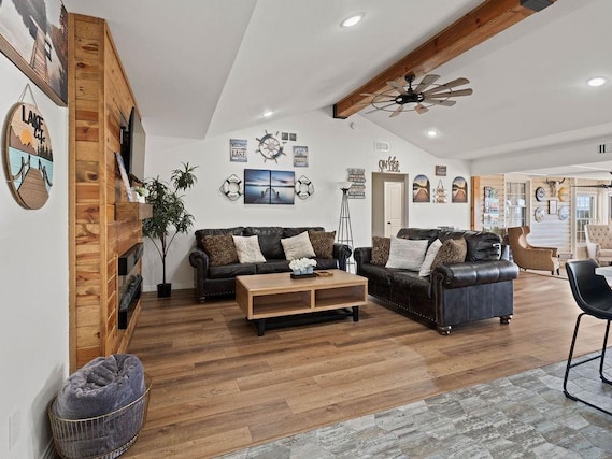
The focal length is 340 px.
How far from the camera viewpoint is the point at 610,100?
4154 mm

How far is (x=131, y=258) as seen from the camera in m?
2.74

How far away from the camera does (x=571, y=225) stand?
357 inches

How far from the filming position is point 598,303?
2.13 m

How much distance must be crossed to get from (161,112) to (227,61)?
1645 millimetres

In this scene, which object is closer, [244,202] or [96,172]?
[96,172]

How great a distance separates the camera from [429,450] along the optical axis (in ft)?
5.44

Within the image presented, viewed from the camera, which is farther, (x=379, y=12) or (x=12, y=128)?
(x=379, y=12)

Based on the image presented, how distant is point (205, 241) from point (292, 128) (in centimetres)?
256

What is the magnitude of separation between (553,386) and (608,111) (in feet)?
13.1

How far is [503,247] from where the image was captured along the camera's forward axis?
3740 millimetres

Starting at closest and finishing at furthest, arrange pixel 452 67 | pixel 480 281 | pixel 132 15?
1. pixel 132 15
2. pixel 480 281
3. pixel 452 67

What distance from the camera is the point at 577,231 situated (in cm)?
907

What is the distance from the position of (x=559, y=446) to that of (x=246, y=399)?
168 cm

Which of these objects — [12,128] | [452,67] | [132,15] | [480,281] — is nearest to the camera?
[12,128]

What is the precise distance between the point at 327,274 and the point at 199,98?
228 cm

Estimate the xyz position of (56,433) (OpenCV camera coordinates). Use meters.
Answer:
(-1.12, 0.91, 1.49)

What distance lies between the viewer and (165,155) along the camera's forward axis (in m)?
5.09

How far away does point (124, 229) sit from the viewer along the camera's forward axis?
269 centimetres

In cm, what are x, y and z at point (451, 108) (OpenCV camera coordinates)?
(228, -192, 534)

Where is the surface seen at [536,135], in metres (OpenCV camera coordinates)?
(3.66, -1.49, 5.42)

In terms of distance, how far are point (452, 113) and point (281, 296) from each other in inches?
163

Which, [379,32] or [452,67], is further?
[452,67]
